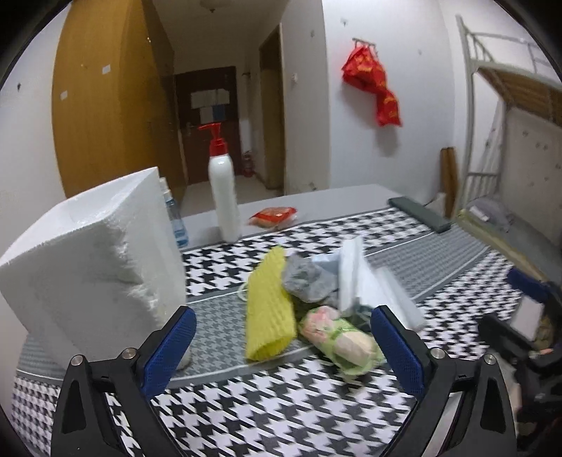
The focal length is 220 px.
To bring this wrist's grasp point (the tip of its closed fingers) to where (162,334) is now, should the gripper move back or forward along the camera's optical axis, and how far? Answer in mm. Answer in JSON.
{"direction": "back", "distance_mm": 50}

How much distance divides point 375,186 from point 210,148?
497 mm

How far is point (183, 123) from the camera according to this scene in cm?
292.2

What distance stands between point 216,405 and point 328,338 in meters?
0.12

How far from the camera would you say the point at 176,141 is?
2.79 m

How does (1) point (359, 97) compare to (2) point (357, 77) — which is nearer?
(2) point (357, 77)

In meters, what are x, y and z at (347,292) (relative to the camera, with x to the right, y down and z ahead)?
(0.060, 0.044, 0.190)

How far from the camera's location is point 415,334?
76 mm

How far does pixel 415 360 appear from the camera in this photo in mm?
63

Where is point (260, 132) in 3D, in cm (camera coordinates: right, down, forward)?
(-30.1, -153.5, 266.9)

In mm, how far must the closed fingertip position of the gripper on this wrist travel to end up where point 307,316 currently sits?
78

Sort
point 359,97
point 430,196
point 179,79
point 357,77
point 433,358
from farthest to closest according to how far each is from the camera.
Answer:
point 179,79 → point 430,196 → point 359,97 → point 357,77 → point 433,358

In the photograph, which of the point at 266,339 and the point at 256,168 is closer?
the point at 266,339

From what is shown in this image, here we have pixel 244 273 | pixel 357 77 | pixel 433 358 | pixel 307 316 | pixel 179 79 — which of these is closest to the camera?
pixel 433 358

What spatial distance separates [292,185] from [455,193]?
174.3cm

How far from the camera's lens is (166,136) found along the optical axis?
2.10 meters

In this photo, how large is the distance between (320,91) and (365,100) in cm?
31.3

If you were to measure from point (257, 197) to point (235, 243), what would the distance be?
2.41 metres

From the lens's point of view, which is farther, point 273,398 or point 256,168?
point 256,168

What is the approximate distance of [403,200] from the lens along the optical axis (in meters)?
0.47

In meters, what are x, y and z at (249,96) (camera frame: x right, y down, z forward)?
(-0.519, -2.344, 2.806)

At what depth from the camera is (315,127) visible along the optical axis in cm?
136.8

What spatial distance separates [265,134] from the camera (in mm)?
2516

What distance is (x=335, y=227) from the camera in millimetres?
395

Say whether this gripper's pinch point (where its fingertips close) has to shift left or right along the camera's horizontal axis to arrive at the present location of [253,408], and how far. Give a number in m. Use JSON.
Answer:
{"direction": "left", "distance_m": 0.024}

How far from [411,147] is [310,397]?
6.307ft

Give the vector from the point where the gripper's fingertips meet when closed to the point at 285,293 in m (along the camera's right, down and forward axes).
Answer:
(0.003, 0.009, 0.059)
